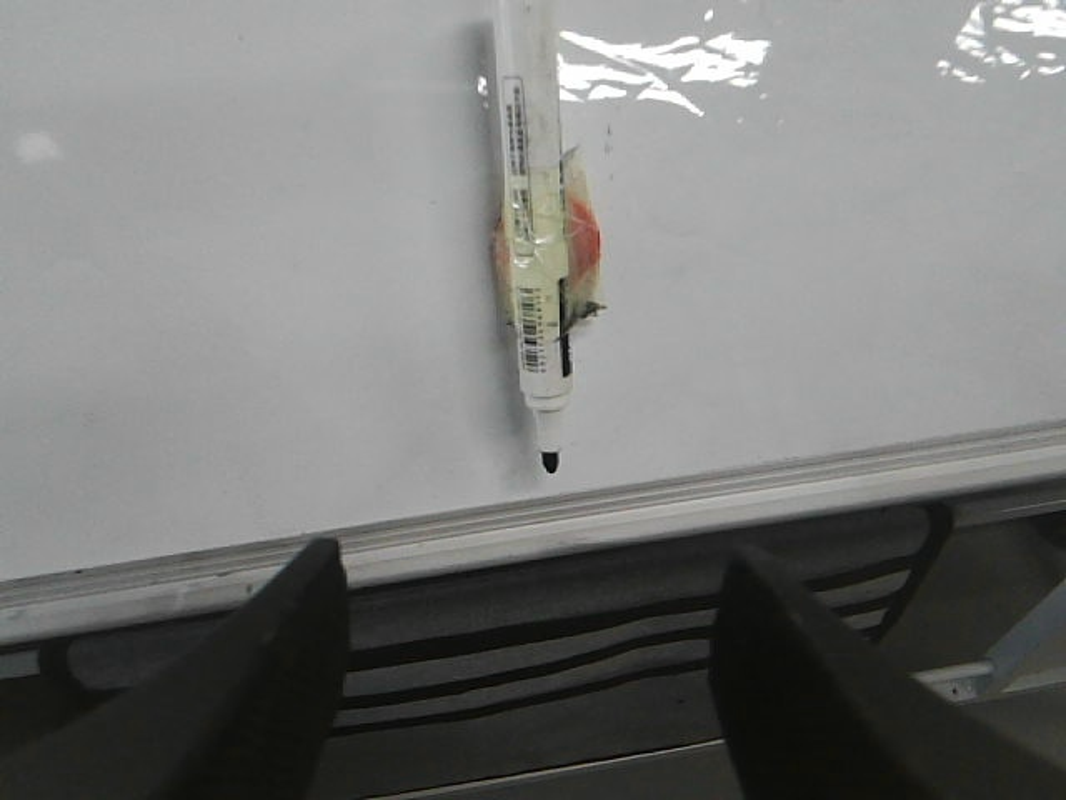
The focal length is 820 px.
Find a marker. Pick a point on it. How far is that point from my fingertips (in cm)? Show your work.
Where the fingertips would meet: pixel (531, 600), depth ≈ 11.6 cm
Marker: pixel (527, 74), depth ≈ 20.1 cm
Ahead = object depth − fingertip depth = 20.1 − 11.6 = 8.5 cm
Right of the fingertips ≈ -0.1 cm
Down from the fingertips ≈ -10.4 cm
Total distance = √(ahead² + right² + down²) = √(8.5² + (-0.1)² + (-10.4)²) = 13.4 cm
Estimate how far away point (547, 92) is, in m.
0.203
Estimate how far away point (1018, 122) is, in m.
0.242
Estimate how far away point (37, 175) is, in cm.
21.6
